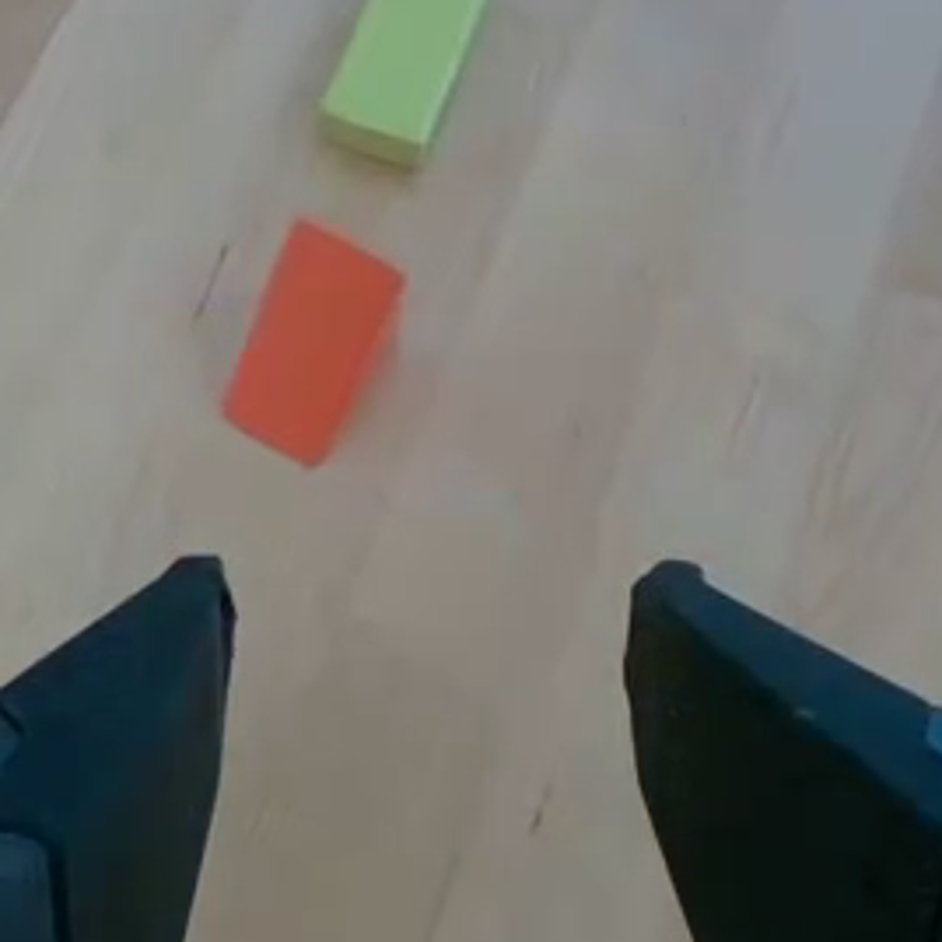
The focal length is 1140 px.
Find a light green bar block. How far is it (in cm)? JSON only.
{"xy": [407, 43], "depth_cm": 31.3}
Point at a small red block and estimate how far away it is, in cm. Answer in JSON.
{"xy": [309, 341], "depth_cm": 28.6}
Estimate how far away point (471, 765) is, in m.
0.271
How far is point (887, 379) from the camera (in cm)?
29.5
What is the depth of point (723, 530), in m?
0.285
